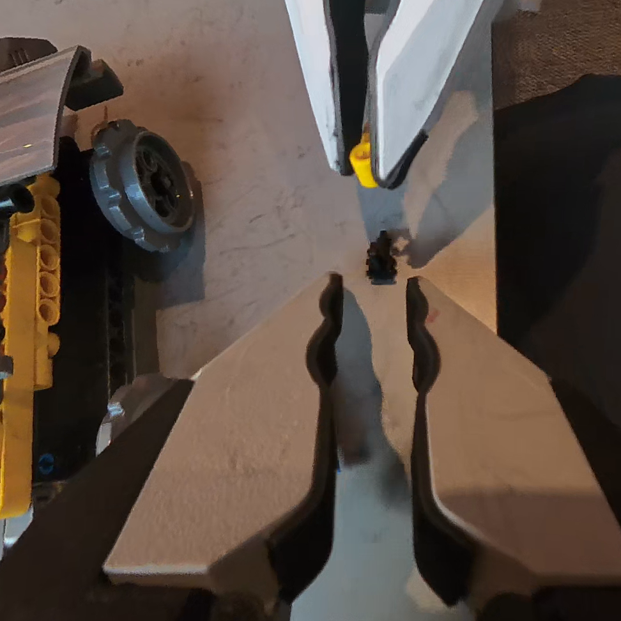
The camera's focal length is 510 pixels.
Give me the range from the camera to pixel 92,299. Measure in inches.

around 6.4 inches

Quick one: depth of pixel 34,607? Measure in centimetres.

around 6.4 centimetres

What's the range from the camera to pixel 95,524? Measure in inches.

around 2.9 inches

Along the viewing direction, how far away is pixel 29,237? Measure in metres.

around 0.154 metres

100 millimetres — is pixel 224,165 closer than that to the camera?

no

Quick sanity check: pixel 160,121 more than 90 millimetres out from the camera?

yes

